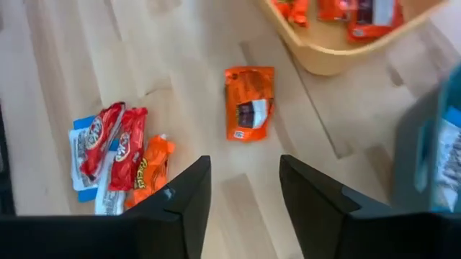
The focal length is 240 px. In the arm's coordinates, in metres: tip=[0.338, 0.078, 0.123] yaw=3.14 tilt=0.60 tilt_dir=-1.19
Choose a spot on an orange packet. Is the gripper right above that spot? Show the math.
Orange packet: at (248, 79)
Where the gripper would land: (272, 171)
Gap right in the image ≈ -0.019 m
Gap up in the image ≈ 0.092 m
Image right, in the arm's axes = (cos(yaw), sin(yaw)) = (cos(3.14), sin(3.14)) = (-1.000, 0.002)
Image up, in the arm's axes = (-sin(yaw), cos(yaw)) = (-0.002, -1.000)
Move = gap right × image right + gap up × image up = -0.019 × (-1.000, 0.002) + 0.092 × (-0.002, -1.000) = (0.019, -0.092) m
Target = tip + move = (0.338, 0.078) + (0.019, -0.092) = (0.357, -0.014) m
Distance to move = √(0.019² + (-0.092)²) = 0.094 m
Lined up (within 0.02 m)? 0.094 ≥ 0.02, so no
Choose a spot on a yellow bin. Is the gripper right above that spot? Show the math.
Yellow bin: at (322, 50)
Where the gripper would land: (272, 171)
Gap right in the image ≈ 0.043 m
Gap up in the image ≈ 0.082 m
Image right, in the arm's axes = (cos(yaw), sin(yaw)) = (cos(3.14), sin(3.14)) = (-1.000, 0.002)
Image up, in the arm's axes = (-sin(yaw), cos(yaw)) = (-0.002, -1.000)
Move = gap right × image right + gap up × image up = 0.043 × (-1.000, 0.002) + 0.082 × (-0.002, -1.000) = (-0.043, -0.082) m
Target = tip + move = (0.338, 0.078) + (-0.043, -0.082) = (0.295, -0.004) m
Distance to move = √((-0.043)² + (-0.082)²) = 0.093 m
Lined up (within 0.02 m)? 0.093 ≥ 0.02, so no
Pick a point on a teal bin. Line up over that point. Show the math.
Teal bin: at (418, 128)
Where the gripper would land: (272, 171)
Gap right in the image ≈ 0.107 m
Gap up in the image ≈ 0.029 m
Image right, in the arm's axes = (cos(yaw), sin(yaw)) = (cos(3.14), sin(3.14)) = (-1.000, 0.002)
Image up, in the arm's axes = (-sin(yaw), cos(yaw)) = (-0.002, -1.000)
Move = gap right × image right + gap up × image up = 0.107 × (-1.000, 0.002) + 0.029 × (-0.002, -1.000) = (-0.107, -0.029) m
Target = tip + move = (0.338, 0.078) + (-0.107, -0.029) = (0.231, 0.049) m
Distance to move = √((-0.107)² + (-0.029)²) = 0.111 m
Lined up before moving (within 0.02 m)? 0.111 ≥ 0.02, so no
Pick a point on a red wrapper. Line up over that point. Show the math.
Red wrapper: at (130, 150)
Where the gripper would land: (272, 171)
Gap right in the image ≈ -0.141 m
Gap up in the image ≈ 0.021 m
Image right, in the arm's axes = (cos(yaw), sin(yaw)) = (cos(3.14), sin(3.14)) = (-1.000, 0.002)
Image up, in the arm's axes = (-sin(yaw), cos(yaw)) = (-0.002, -1.000)
Move = gap right × image right + gap up × image up = -0.141 × (-1.000, 0.002) + 0.021 × (-0.002, -1.000) = (0.141, -0.021) m
Target = tip + move = (0.338, 0.078) + (0.141, -0.021) = (0.479, 0.057) m
Distance to move = √(0.141² + (-0.021)²) = 0.143 m
Lined up before moving (within 0.02 m)? 0.143 ≥ 0.02, so no
